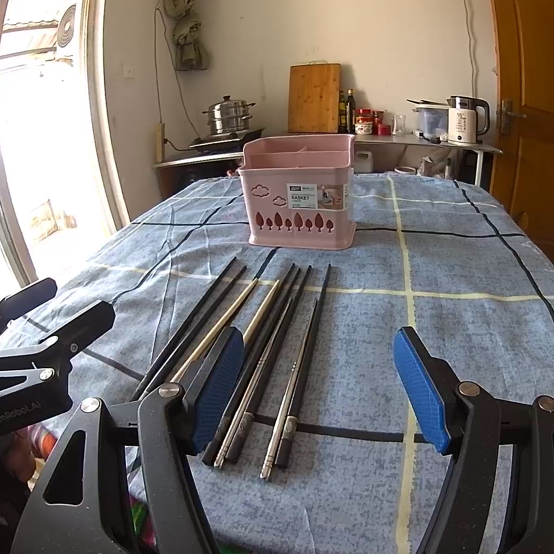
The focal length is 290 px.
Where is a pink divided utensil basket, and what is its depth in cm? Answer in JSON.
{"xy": [295, 181], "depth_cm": 34.4}
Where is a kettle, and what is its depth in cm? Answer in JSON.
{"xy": [464, 130], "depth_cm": 108.3}
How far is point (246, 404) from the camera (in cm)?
18.4
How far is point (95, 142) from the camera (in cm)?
103.9
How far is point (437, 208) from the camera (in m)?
0.49
